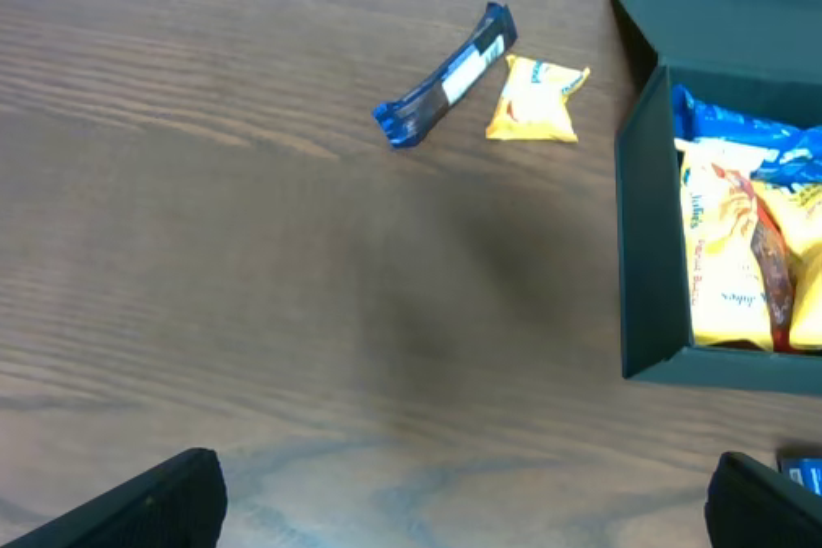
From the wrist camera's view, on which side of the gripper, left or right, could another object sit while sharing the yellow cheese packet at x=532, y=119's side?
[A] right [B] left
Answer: A
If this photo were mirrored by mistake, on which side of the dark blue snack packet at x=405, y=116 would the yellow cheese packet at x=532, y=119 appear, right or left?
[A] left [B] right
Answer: A
